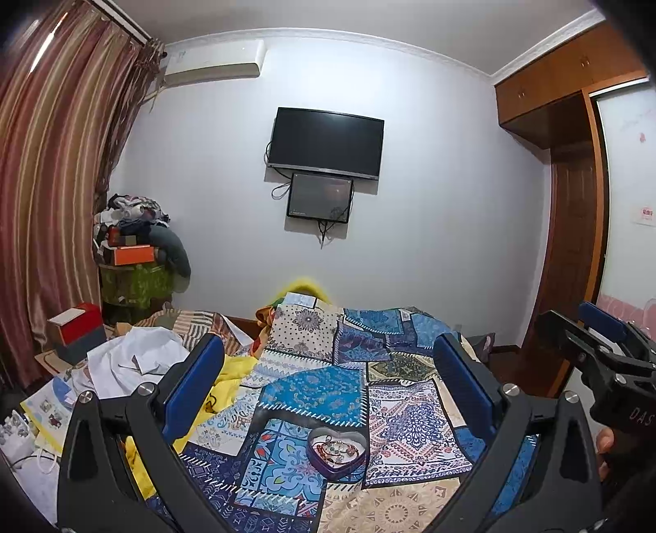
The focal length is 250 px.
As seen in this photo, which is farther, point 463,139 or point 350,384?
point 463,139

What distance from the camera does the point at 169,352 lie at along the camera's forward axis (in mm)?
779

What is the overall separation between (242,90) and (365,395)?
2.044 m

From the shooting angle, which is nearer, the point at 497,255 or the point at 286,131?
the point at 286,131

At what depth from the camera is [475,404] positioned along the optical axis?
0.074m

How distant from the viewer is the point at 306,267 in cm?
174.5

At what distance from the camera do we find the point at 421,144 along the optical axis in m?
1.618

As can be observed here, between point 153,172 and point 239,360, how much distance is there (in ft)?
5.754

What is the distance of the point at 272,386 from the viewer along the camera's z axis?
1.614 ft

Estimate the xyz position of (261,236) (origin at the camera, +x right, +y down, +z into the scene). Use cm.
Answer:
(-46.5, -19.1, 169.4)

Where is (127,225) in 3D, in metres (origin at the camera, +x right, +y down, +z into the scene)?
(-1.286, -0.249, 1.212)

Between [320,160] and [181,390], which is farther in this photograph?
[320,160]

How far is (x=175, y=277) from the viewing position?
1698 mm

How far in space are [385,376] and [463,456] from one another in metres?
0.373

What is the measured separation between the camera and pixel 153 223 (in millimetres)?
1385

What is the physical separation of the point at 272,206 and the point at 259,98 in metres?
0.857

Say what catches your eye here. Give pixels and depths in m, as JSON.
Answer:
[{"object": "bed", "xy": [410, 414], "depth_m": 0.419}, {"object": "heart tin", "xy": [337, 451], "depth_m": 0.331}]

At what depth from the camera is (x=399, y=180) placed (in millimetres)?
1659
